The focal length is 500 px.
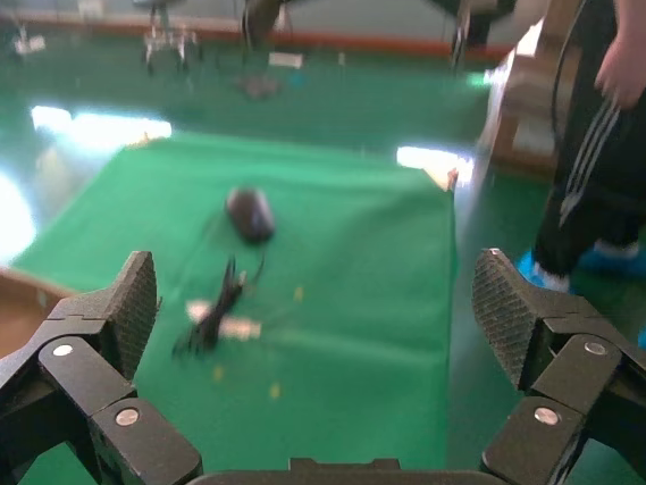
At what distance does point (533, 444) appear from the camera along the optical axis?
0.262ft

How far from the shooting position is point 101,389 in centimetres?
9.0

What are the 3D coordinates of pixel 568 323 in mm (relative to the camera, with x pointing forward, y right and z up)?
(119, 57, -19)

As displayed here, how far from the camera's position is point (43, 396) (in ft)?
0.309

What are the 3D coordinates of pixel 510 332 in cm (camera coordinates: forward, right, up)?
(13.4, 4.9, -2.4)

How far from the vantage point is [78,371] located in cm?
9.4

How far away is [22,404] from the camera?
0.300 feet

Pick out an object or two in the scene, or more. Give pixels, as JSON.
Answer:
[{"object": "mouse", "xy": [250, 214]}]

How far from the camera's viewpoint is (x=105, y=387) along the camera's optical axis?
0.090 m

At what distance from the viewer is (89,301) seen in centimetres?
12.1

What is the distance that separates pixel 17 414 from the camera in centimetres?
9.1
